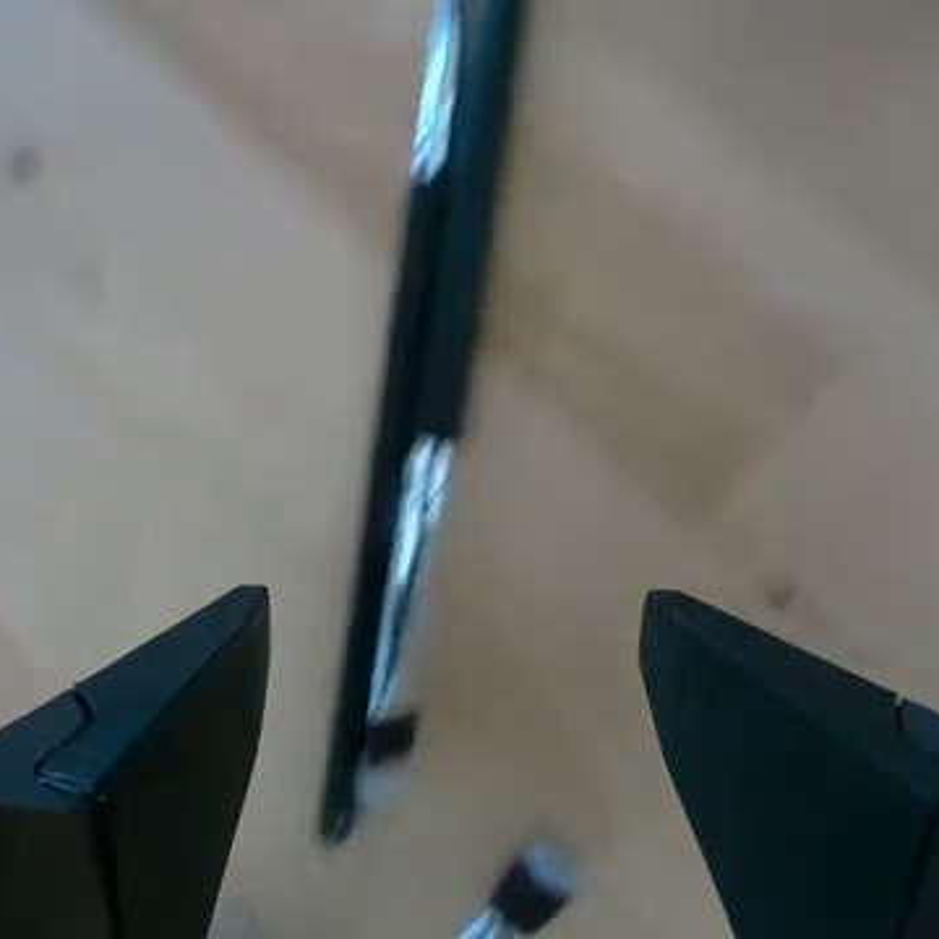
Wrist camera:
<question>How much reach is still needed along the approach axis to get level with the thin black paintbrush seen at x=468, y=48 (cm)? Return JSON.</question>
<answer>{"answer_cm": 5.0}</answer>
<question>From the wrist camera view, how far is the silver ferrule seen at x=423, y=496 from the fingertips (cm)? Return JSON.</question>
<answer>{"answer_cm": 2.8}</answer>
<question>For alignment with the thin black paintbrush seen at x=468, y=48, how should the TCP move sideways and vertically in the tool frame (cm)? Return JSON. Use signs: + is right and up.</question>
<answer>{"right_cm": 0.4, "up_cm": 7.4}</answer>
